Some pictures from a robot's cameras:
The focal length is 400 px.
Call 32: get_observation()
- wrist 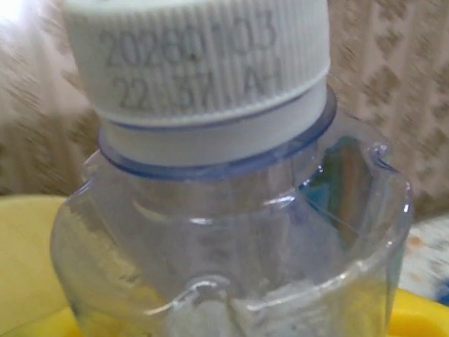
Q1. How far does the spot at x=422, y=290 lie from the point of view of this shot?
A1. roughly 0.64 meters

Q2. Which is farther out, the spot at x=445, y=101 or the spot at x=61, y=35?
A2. the spot at x=445, y=101

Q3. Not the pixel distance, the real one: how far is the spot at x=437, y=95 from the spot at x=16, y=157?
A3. roughly 0.65 meters

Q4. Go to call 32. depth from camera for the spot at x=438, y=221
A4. roughly 0.78 meters

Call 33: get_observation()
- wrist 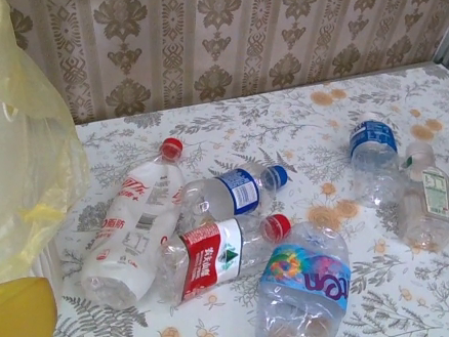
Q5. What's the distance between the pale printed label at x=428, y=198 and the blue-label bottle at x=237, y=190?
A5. roughly 0.24 meters

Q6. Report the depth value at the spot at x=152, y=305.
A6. roughly 0.43 meters

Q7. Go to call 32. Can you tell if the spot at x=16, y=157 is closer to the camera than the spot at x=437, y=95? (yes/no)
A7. yes

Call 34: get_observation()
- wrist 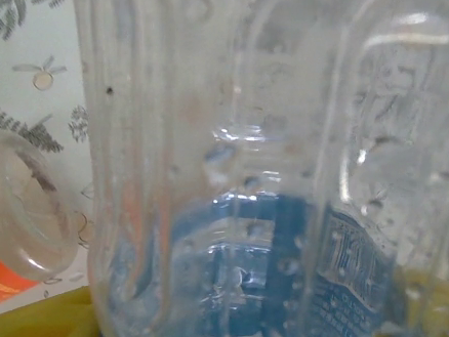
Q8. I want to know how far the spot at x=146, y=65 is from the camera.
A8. roughly 0.19 meters

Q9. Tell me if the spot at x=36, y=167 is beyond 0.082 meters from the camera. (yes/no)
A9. yes

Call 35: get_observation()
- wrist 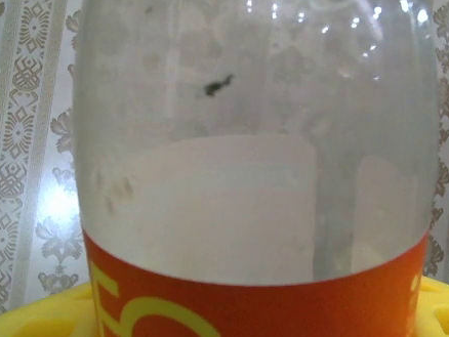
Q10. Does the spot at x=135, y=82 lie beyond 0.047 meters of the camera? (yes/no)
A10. yes

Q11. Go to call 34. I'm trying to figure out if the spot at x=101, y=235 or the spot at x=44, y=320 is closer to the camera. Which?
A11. the spot at x=44, y=320

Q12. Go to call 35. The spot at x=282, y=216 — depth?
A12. roughly 0.06 meters

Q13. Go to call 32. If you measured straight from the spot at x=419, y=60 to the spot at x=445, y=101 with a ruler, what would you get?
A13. roughly 0.11 meters

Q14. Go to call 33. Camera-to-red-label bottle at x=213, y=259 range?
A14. roughly 0.41 meters

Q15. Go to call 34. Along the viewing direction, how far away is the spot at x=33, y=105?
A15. roughly 0.18 meters

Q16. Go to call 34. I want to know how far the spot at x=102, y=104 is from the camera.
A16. roughly 0.19 meters

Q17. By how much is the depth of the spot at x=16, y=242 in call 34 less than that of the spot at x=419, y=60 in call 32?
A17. 0.47 meters

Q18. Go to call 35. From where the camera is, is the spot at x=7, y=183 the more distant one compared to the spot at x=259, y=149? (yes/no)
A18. yes

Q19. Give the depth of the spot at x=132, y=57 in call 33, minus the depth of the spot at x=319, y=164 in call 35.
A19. 0.52 meters

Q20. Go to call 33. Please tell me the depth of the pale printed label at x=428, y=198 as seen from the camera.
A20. roughly 0.49 meters

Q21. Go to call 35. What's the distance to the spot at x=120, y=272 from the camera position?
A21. roughly 0.06 meters

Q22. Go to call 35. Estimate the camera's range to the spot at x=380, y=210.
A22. roughly 0.06 meters

